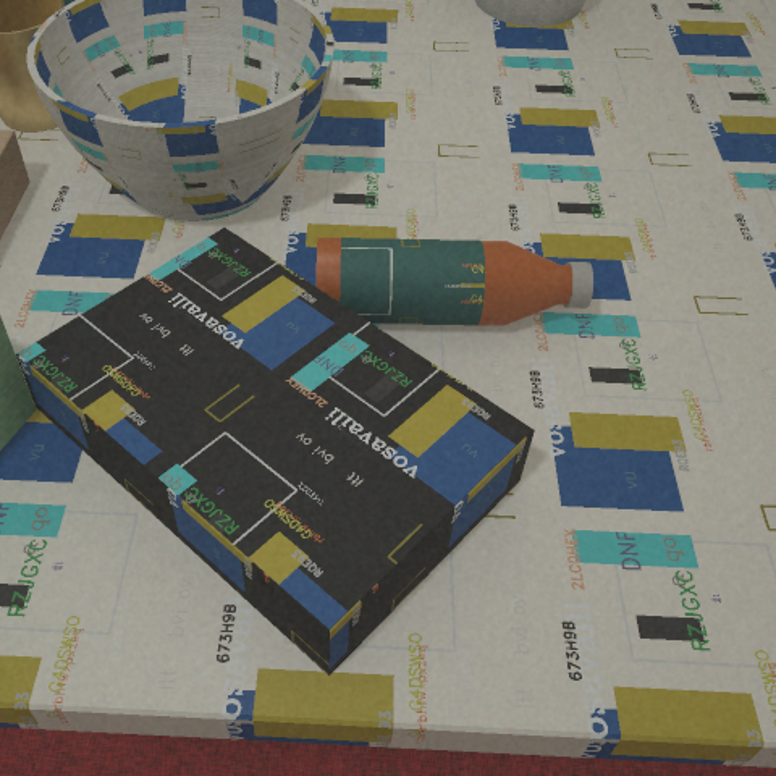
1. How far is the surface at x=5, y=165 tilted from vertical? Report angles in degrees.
1
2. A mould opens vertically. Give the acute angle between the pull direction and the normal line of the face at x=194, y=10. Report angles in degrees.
76
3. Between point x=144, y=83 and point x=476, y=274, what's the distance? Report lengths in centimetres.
33.3
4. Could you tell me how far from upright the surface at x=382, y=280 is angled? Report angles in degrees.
43
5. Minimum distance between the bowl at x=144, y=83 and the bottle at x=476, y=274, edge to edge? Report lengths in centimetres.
6.9
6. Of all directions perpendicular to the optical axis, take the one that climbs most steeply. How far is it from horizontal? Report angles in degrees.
41
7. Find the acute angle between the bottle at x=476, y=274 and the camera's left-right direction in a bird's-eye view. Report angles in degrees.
1
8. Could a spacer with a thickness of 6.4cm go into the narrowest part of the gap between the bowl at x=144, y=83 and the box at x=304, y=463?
no
